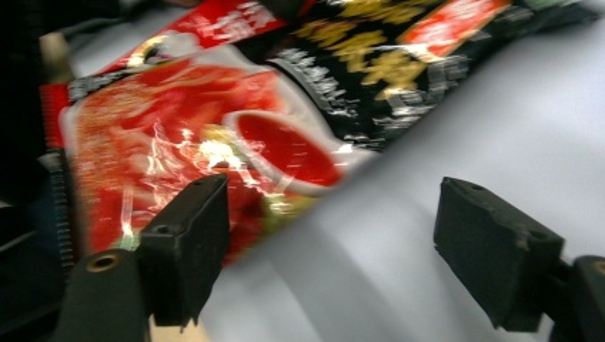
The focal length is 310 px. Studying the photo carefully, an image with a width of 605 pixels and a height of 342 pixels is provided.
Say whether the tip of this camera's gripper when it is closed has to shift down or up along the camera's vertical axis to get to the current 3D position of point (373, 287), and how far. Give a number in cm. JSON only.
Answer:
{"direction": "down", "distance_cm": 3.4}

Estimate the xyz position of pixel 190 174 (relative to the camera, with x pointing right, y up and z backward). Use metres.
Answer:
(-0.039, -0.001, -0.107)

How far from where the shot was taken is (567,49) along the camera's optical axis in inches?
4.96

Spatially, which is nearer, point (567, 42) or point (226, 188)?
point (226, 188)

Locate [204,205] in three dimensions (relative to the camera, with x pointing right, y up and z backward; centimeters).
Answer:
(-2.2, -0.8, -7.1)

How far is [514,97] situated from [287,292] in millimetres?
118

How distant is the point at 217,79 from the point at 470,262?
0.117 m

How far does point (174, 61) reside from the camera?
0.153m

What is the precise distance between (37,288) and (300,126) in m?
0.249

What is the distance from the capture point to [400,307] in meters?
0.101

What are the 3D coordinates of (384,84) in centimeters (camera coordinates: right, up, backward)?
(2.9, 3.1, -11.1)

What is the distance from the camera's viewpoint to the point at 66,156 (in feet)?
0.435

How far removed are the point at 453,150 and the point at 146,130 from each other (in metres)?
0.121

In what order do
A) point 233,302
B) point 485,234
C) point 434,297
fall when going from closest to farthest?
1. point 485,234
2. point 434,297
3. point 233,302

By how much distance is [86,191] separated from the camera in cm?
11.6

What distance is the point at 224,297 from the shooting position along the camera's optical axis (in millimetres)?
122

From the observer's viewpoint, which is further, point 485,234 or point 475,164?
point 475,164

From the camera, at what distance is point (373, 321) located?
0.334 feet

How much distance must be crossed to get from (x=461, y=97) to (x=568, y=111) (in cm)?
3.6

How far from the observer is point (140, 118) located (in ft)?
0.421

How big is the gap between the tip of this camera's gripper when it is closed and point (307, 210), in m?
0.020

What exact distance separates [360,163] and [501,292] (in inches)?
2.17

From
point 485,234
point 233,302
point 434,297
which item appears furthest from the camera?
point 233,302

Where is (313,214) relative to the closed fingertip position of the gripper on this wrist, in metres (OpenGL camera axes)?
(-0.004, -0.011, -0.015)

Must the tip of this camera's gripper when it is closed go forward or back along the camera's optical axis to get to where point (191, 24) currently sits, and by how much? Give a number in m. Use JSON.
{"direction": "forward", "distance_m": 0.055}

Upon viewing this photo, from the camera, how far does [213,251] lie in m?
0.076

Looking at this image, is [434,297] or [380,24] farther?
[380,24]
